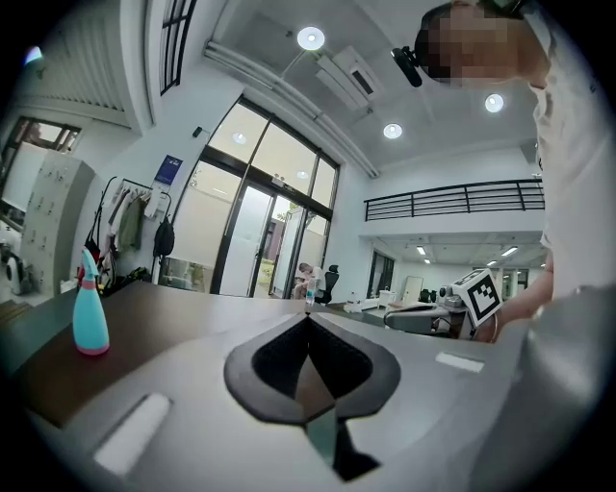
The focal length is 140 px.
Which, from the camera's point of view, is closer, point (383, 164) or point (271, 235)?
point (271, 235)

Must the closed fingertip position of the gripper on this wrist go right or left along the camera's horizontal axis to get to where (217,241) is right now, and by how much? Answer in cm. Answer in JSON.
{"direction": "left", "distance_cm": 160.2}

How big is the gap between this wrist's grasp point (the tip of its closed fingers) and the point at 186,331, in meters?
0.453

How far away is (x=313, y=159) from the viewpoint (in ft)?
12.341

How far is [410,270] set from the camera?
625.4cm

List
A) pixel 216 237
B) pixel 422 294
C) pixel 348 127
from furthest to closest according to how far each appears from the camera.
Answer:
pixel 422 294 → pixel 348 127 → pixel 216 237

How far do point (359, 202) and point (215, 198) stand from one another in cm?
415.1

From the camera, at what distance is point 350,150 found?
3935mm

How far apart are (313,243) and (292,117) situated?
128.90 inches

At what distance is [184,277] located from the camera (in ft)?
6.447

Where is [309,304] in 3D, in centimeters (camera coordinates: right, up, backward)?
(1.0, -45.7, -103.5)

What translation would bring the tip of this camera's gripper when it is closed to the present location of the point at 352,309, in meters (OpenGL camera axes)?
(1.274, -1.876, -3.760)

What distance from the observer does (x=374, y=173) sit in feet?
15.542

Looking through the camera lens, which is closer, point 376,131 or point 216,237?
point 216,237

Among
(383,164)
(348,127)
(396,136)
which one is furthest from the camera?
(383,164)

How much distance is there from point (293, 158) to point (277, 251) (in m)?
2.383

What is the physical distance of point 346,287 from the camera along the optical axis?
13.820 ft

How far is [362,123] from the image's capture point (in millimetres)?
3513

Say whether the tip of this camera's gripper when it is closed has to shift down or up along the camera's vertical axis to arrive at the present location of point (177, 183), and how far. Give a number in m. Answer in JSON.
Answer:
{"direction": "up", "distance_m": 0.943}

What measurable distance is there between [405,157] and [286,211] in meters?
4.319

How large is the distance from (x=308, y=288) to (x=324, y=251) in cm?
296.7

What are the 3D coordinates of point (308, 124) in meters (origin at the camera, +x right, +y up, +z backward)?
(0.009, 3.043, -3.114)

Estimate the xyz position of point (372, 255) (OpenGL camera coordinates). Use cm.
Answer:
(241.7, -45.9, -523.7)

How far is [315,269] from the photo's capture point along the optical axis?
298.2 cm

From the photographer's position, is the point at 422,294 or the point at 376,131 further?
the point at 422,294

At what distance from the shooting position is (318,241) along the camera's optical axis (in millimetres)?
3864

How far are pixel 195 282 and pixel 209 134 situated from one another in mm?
2568
